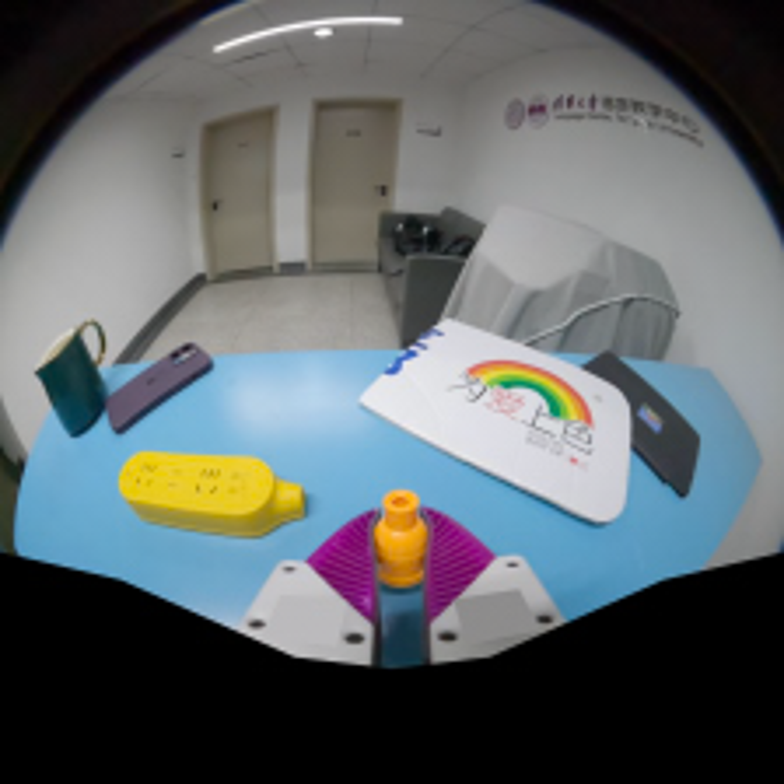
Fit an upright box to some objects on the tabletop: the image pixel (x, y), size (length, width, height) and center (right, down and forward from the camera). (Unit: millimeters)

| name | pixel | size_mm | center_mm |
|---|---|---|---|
| yellow power strip | [229, 495] | [176, 56, 34] | [-151, 81, 192] |

